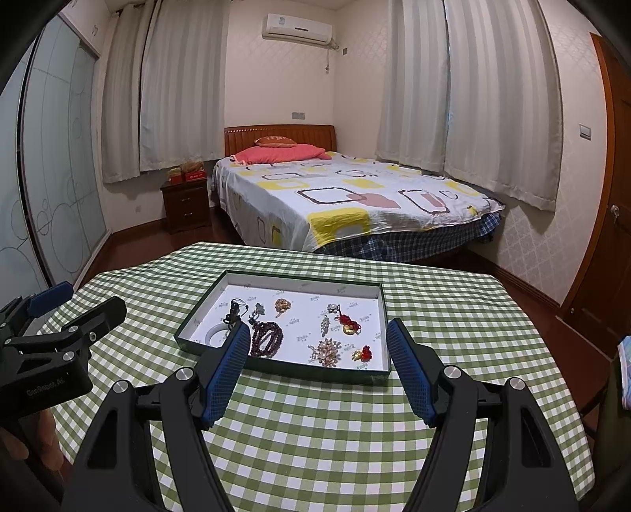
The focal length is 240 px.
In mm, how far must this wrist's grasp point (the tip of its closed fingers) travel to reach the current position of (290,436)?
204

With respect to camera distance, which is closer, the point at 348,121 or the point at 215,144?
the point at 215,144

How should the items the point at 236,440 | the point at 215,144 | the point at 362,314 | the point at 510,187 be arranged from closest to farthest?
the point at 236,440
the point at 362,314
the point at 510,187
the point at 215,144

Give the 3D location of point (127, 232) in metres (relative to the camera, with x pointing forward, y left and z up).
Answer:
(2.007, 2.069, 0.336)

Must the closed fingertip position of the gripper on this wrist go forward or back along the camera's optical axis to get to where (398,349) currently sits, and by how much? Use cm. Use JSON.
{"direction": "back", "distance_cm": 2.8}

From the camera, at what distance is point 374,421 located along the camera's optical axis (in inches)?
9.96

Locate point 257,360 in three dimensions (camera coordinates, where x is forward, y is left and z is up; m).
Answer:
(0.306, 0.084, -0.133)

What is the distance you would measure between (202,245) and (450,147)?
1.782 meters

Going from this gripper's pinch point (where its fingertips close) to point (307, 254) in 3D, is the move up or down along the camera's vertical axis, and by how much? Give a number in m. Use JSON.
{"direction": "up", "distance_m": 0.062}

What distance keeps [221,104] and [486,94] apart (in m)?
2.315

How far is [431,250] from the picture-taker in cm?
104.3

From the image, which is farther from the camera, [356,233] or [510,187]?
[510,187]

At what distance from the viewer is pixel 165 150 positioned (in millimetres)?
1843

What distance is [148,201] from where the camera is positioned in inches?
80.61

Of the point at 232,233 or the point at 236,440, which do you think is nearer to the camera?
the point at 236,440

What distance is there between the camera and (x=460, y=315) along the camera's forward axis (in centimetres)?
42.4

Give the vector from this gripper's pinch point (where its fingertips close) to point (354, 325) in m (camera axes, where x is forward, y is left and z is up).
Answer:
(0.276, -0.061, -0.070)

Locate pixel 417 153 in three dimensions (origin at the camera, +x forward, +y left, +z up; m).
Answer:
(1.725, -0.817, 0.906)

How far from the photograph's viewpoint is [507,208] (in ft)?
4.111

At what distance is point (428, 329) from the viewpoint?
39.6 cm

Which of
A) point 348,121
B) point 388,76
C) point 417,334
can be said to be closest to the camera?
point 417,334

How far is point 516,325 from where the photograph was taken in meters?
0.377

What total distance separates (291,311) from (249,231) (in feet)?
2.963

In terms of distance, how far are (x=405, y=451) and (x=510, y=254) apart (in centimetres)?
169.9

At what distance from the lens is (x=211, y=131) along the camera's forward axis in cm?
200.4

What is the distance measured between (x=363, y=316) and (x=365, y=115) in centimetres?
250.6

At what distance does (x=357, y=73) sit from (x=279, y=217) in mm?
2407
